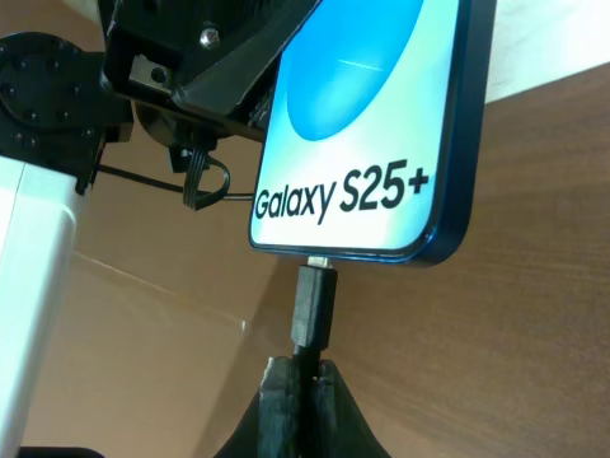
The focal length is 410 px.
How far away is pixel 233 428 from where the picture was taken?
743mm

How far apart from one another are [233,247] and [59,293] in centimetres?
67.1

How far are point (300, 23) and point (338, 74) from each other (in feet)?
0.10

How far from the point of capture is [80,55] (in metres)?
0.22

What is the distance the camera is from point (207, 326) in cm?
86.4

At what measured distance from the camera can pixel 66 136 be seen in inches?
8.48

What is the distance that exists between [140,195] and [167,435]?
1.574 feet

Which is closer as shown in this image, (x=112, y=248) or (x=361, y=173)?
(x=361, y=173)

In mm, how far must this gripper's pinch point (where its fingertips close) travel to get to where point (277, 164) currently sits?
58

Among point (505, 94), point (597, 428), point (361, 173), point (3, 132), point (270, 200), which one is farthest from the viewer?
point (505, 94)

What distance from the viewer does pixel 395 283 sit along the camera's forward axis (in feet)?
1.82

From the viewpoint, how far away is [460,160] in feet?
0.22

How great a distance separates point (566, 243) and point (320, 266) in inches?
14.54

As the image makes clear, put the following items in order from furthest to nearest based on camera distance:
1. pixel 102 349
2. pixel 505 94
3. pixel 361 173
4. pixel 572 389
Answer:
pixel 102 349
pixel 505 94
pixel 572 389
pixel 361 173

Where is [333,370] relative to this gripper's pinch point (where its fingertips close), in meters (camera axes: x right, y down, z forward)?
(0.005, -0.006, -0.011)

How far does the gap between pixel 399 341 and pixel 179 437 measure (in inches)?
22.24

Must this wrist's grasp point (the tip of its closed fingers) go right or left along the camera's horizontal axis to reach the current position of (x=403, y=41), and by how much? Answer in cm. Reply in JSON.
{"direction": "right", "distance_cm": 1.9}

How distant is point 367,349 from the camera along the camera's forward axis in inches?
21.26

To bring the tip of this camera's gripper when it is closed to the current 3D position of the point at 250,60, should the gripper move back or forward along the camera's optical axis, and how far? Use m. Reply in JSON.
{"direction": "forward", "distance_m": 0.040}

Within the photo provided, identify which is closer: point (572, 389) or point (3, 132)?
point (3, 132)

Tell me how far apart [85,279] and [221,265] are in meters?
0.26

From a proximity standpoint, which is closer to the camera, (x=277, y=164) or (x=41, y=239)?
(x=277, y=164)

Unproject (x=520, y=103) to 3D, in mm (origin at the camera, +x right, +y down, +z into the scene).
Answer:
(271, -157, 511)

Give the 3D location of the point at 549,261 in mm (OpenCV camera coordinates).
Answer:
(231, 31, 383)

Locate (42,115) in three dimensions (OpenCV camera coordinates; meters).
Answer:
(-0.133, -0.058, 0.210)

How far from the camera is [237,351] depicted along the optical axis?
2.904 feet

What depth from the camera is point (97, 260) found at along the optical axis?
31.13 inches
